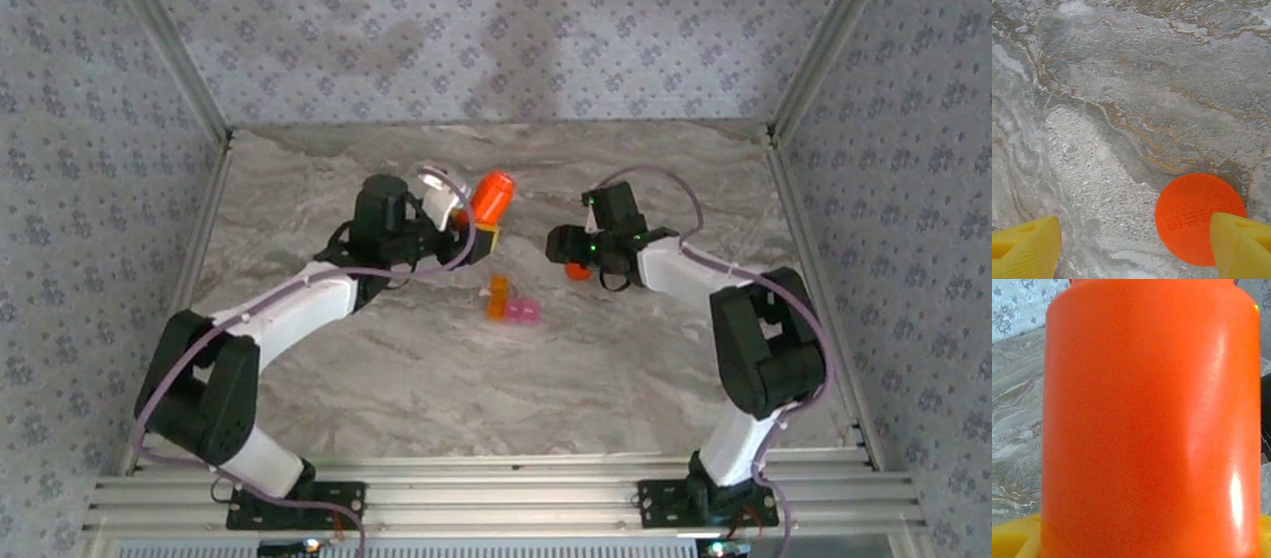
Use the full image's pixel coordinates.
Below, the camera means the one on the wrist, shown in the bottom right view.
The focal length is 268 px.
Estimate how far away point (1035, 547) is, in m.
0.063
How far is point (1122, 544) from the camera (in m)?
0.051
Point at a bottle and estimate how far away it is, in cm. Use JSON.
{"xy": [1151, 421], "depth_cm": 5.1}
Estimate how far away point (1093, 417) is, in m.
0.053
